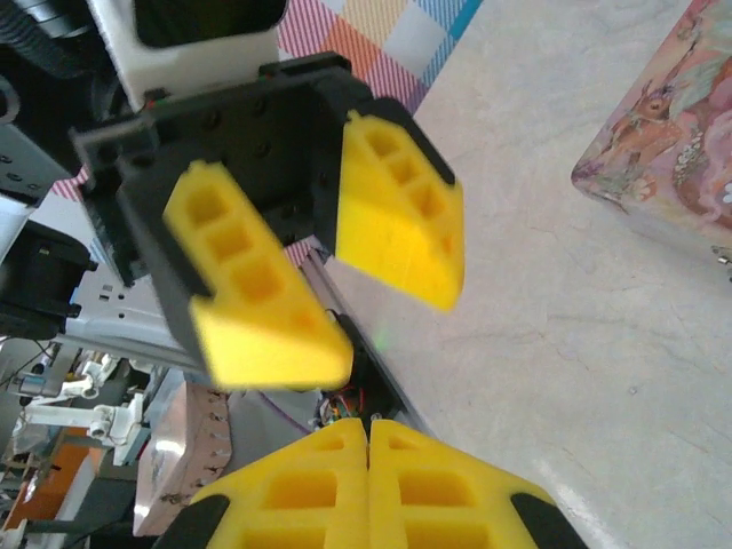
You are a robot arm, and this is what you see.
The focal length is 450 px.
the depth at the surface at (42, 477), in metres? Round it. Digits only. 2.91
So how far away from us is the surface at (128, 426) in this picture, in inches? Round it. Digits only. 49
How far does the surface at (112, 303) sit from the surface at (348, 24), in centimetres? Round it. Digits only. 54
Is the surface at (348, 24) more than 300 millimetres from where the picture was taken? Yes.
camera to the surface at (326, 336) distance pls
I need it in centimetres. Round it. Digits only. 10
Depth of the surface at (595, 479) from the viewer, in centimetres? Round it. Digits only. 33
